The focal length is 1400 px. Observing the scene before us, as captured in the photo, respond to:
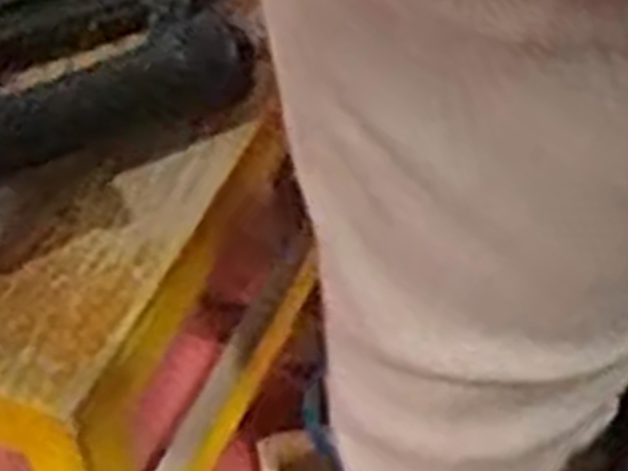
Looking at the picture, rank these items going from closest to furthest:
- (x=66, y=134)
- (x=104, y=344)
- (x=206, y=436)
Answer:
(x=104, y=344) → (x=66, y=134) → (x=206, y=436)

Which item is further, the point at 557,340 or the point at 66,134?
the point at 66,134

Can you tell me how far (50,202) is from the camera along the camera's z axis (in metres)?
0.603

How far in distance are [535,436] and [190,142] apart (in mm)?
312

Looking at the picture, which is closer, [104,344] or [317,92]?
[317,92]

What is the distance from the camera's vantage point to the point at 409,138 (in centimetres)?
28.5

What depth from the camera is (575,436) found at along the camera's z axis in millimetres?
360

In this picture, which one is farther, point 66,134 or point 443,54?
point 66,134

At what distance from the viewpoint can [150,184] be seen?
61.9 cm

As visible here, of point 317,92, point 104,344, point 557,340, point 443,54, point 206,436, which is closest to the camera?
point 443,54

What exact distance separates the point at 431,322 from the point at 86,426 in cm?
26.0

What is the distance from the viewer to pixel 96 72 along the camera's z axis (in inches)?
25.24

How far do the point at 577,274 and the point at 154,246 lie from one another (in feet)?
1.010

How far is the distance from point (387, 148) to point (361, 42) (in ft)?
0.108

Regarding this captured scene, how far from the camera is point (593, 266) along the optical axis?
314 millimetres

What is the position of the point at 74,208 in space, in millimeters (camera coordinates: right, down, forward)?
(-104, -12, 605)

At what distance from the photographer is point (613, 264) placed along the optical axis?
1.034 feet

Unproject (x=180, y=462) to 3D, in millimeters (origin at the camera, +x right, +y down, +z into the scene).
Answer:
(-64, 108, 670)

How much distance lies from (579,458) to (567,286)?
7.3 cm

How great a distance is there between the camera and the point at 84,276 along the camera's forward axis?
0.585 metres

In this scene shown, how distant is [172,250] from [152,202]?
0.028 m

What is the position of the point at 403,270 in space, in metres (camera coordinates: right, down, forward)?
(0.020, 0.008, 0.317)

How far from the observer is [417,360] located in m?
0.335
